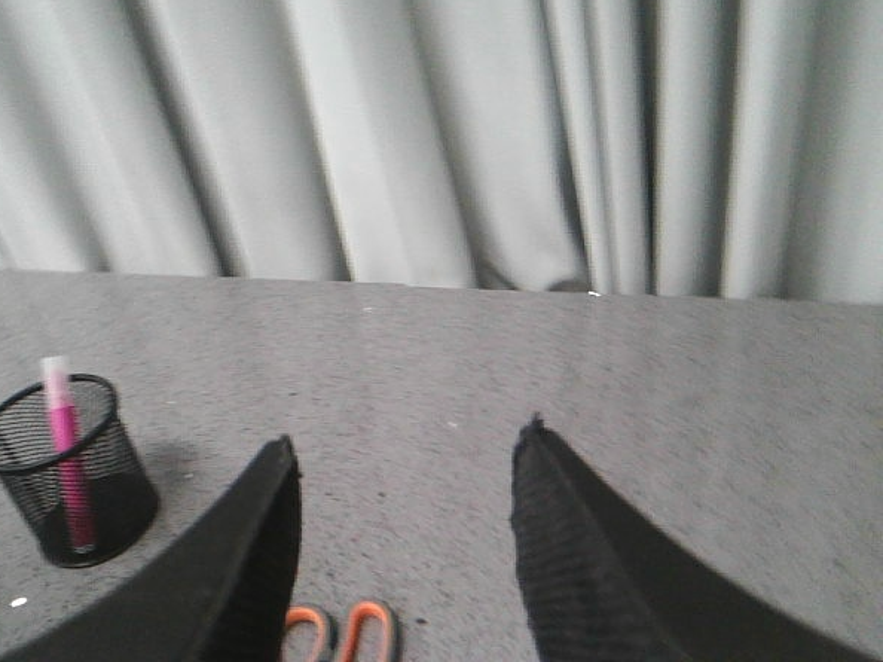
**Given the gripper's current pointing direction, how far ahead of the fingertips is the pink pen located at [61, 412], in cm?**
33 cm.

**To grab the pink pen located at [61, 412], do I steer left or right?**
Left.

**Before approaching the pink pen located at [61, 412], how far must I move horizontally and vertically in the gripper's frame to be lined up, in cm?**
Left: 23 cm, then down: 18 cm.

